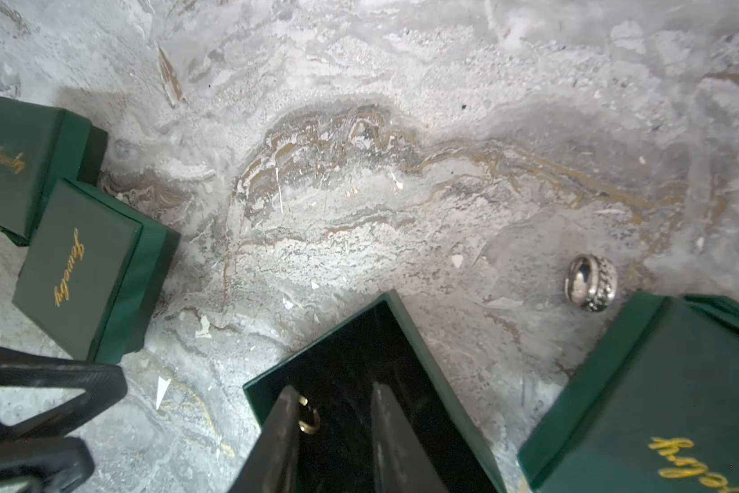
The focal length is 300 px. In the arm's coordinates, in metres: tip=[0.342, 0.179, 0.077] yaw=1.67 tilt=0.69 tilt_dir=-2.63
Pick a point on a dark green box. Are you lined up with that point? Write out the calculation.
Dark green box: pixel (662, 425)
Spot straight below the gripper: (369, 369)
Offset right in the image ≈ 0.107 m
Offset up in the image ≈ -0.012 m
Image right, in the arm's axes = (cos(yaw), sin(yaw)) = (cos(1.67), sin(1.67)) = (-0.099, 0.995)
Image up, in the arm's axes = (-sin(yaw), cos(yaw)) = (-0.995, -0.099)
Move = offset right × image right + offset up × image up = 0.107 × (-0.099, 0.995) + (-0.012) × (-0.995, -0.099) = (0.001, 0.108) m
New position = tip + move = (0.342, 0.179) + (0.001, 0.108) = (0.343, 0.287) m
Distance to move = √(0.001² + 0.108²) = 0.108 m
Lined up (within 0.02 m)? 0.108 ≥ 0.02, so no
